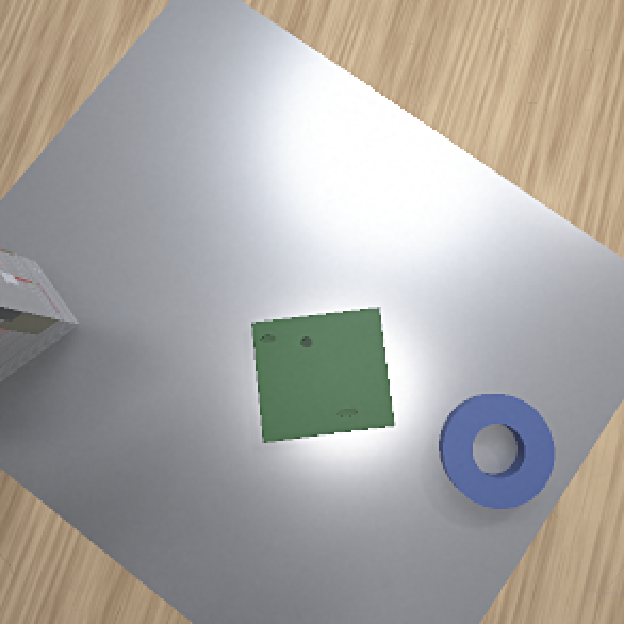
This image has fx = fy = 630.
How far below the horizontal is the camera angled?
82 degrees
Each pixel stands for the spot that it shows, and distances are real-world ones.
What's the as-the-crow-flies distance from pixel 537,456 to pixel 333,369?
13.5 centimeters
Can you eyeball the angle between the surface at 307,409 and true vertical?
90 degrees
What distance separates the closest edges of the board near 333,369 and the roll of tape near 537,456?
3.0 centimeters
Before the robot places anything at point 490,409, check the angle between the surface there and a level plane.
0 degrees
